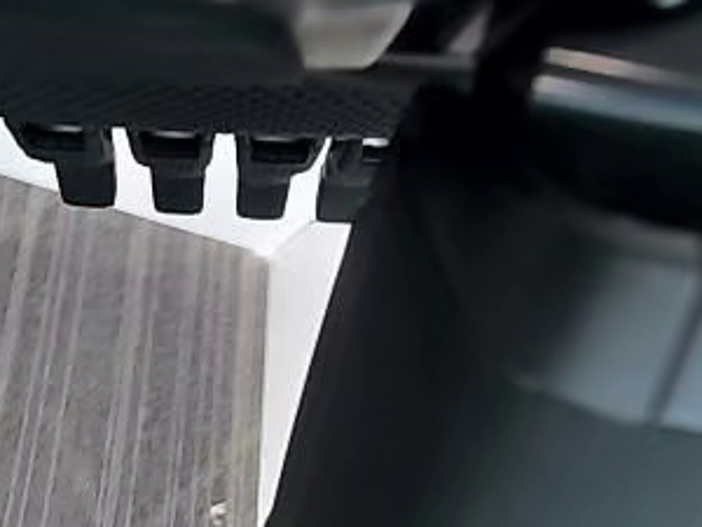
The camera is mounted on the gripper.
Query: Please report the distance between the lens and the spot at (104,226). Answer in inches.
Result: 28.6in
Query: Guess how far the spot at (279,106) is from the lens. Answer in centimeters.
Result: 6.8cm
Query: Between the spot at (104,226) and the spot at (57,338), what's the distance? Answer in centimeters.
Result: 14.1cm
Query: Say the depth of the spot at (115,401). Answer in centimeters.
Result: 65.9cm
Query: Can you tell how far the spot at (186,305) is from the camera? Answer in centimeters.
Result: 74.7cm
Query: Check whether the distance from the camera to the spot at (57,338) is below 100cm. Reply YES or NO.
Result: YES
